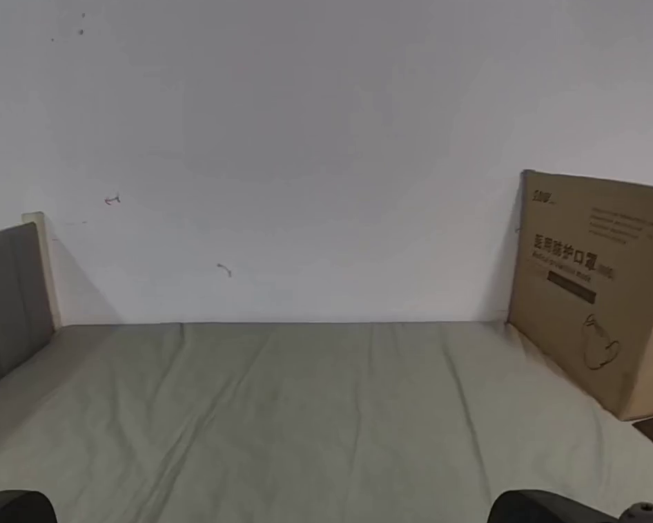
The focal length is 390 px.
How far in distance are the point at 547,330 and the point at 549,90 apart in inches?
29.39

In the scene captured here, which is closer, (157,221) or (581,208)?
(581,208)

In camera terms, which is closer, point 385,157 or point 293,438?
point 293,438

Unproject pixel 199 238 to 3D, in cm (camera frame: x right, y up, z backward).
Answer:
(-36.2, 7.3, -108.8)

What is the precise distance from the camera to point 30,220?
0.976 metres

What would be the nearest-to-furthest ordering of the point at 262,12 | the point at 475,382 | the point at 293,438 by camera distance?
the point at 293,438, the point at 475,382, the point at 262,12

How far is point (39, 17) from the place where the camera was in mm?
868

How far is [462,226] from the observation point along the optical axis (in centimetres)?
116.0

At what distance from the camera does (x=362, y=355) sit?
3.105ft

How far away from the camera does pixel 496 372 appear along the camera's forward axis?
0.874 m

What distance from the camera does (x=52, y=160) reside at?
3.218 ft

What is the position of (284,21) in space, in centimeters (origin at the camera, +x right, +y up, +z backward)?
(-9.6, 67.7, -97.8)

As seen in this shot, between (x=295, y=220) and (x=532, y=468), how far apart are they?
0.844 meters

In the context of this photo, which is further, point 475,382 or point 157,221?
point 157,221

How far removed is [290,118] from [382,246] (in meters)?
0.445

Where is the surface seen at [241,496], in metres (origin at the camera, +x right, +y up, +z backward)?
(-0.114, -0.330, -0.476)

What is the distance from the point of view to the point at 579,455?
0.560 meters

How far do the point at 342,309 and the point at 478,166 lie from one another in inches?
23.53

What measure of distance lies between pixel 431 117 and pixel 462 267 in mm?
458

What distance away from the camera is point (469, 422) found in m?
0.676

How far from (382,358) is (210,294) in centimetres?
53.7

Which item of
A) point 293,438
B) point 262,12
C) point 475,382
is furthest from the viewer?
point 262,12

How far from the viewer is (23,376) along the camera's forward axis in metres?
0.735
